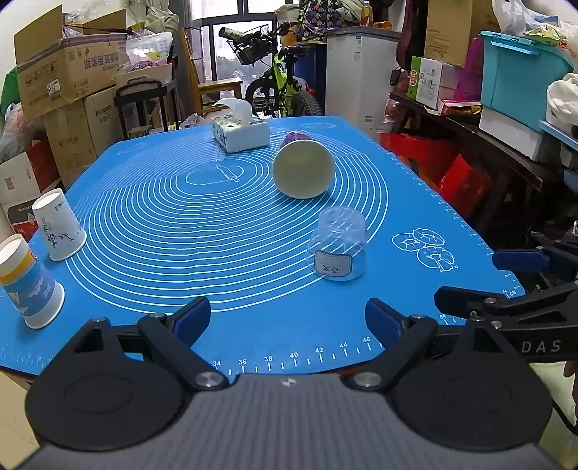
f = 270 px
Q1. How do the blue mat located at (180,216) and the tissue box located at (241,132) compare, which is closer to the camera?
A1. blue mat

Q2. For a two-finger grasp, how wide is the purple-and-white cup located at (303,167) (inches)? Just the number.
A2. 3.3

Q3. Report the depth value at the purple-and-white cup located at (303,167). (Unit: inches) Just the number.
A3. 13.4

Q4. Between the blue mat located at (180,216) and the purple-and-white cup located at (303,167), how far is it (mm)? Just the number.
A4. 174

